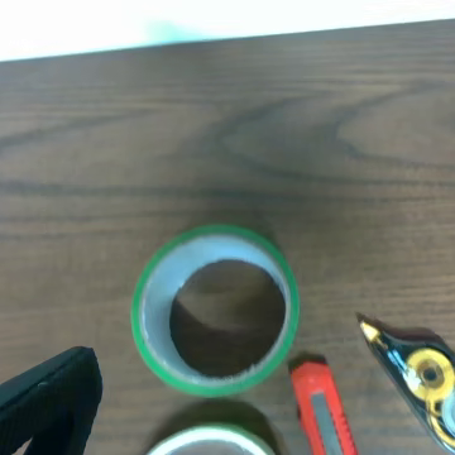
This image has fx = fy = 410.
Query: If a laser dot intended for the correction-tape dispenser at (434, 387) fell on the green tape roll at (215, 310), would the dot be off to the left or right of where it should be?
Result: Left
Query: Suppose wrapping paper unrolled sideways across the frame reached the correction-tape dispenser at (434, 387) first and the green tape roll at (215, 310) second. Which edge, right or left, did it start at?
Result: Right
